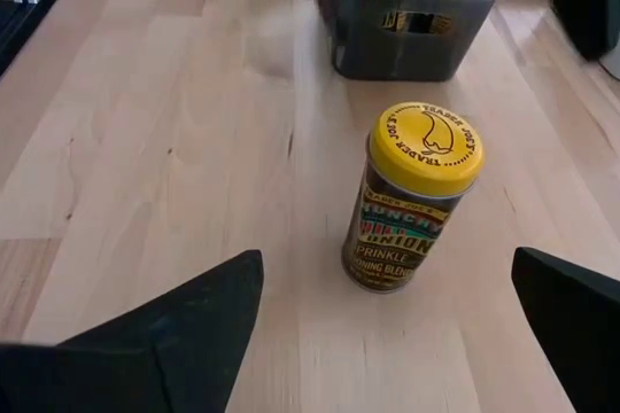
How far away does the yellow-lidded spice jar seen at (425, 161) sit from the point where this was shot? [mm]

The depth of the yellow-lidded spice jar seen at (425, 161) is 143 millimeters.

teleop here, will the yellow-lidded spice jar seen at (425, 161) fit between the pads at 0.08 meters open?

Yes

